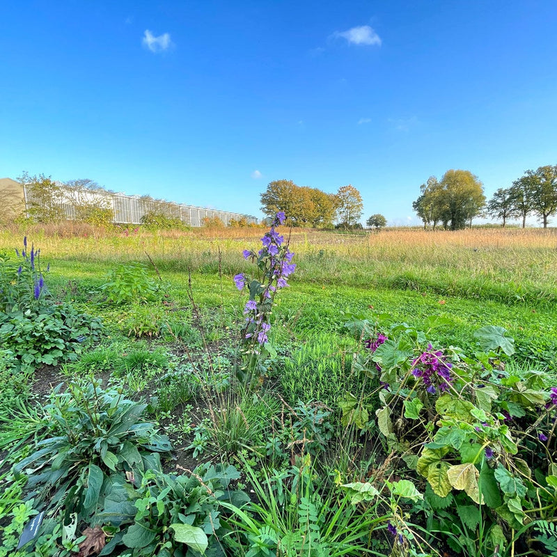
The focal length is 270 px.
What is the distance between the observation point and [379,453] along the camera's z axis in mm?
1354

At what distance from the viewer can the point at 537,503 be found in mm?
1012

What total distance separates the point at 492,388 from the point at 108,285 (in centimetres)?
425

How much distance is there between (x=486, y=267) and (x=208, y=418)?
630cm

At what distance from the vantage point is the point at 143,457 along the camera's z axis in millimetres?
1270

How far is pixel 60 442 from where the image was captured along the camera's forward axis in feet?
4.08

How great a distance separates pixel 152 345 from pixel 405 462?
225 centimetres

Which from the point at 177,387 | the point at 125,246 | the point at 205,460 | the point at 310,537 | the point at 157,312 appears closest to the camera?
the point at 310,537

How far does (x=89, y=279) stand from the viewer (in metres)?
5.23

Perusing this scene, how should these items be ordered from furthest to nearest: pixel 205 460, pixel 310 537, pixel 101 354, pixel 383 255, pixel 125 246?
1. pixel 125 246
2. pixel 383 255
3. pixel 101 354
4. pixel 205 460
5. pixel 310 537

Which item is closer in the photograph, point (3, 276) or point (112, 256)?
point (3, 276)

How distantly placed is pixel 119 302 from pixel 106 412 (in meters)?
2.85

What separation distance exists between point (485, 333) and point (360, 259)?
5.88 m

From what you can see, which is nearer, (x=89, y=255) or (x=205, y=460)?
(x=205, y=460)

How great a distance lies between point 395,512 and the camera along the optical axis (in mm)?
749

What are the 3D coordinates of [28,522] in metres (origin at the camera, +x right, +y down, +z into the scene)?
(-0.94, 0.92, 1.02)

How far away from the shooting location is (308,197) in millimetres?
39062

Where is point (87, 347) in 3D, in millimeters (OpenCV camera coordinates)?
(-1725, 619, 2447)

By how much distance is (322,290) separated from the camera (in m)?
4.91

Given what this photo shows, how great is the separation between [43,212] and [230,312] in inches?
744

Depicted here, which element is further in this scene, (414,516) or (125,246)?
(125,246)

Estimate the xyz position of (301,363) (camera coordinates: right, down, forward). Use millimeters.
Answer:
(170, 640, 2035)

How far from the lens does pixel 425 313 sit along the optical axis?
3607mm
